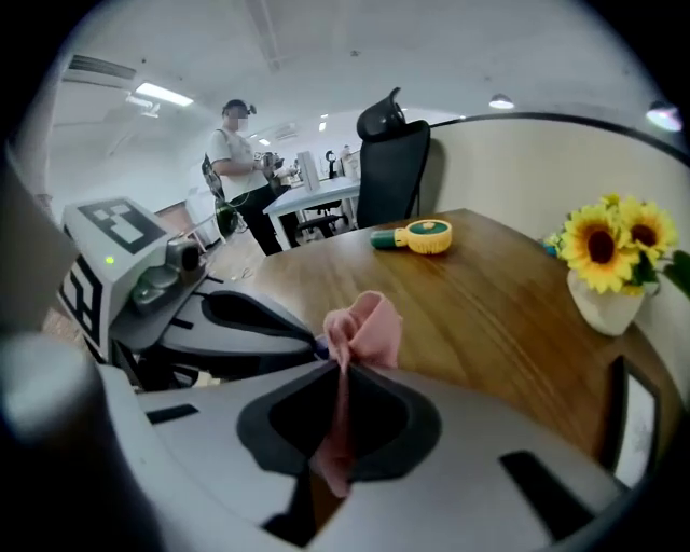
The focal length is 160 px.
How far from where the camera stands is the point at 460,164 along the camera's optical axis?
37.5cm

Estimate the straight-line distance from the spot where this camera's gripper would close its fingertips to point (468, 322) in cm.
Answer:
14.9

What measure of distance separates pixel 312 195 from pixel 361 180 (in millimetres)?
393

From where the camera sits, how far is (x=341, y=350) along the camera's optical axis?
108 mm

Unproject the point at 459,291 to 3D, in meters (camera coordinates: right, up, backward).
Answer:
(0.150, -0.017, -0.189)

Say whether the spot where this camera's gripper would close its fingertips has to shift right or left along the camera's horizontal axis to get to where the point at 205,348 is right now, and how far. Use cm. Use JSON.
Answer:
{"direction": "left", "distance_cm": 7.5}

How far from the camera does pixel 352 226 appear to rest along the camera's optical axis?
97.45 inches

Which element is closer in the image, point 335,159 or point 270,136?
point 335,159

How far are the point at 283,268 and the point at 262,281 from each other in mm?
50

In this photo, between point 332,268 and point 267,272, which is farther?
point 267,272

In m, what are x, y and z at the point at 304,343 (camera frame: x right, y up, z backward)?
(-0.032, -0.050, -0.119)

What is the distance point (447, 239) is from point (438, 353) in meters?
0.186

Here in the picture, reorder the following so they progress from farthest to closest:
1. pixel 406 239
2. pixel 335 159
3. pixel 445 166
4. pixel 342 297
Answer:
pixel 335 159
pixel 445 166
pixel 406 239
pixel 342 297

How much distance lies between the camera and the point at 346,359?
0.342 feet

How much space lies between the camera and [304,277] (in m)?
0.288

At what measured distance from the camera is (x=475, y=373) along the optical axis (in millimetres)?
111

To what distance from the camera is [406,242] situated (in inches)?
10.85

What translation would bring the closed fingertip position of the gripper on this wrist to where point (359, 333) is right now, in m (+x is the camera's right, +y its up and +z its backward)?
(0.017, 0.014, -0.006)

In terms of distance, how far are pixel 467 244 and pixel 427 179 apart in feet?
1.469

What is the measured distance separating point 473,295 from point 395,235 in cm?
16.2

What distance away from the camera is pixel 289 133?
287.7 cm

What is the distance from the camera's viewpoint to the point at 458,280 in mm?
204

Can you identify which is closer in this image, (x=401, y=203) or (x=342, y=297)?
(x=342, y=297)

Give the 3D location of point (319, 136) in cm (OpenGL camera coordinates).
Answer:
(-60.8, 329.2, -305.1)

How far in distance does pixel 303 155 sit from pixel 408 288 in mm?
1423

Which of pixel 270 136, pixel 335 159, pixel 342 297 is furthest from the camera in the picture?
pixel 270 136

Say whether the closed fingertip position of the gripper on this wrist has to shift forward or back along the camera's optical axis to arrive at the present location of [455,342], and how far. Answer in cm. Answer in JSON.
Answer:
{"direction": "forward", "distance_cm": 3.4}
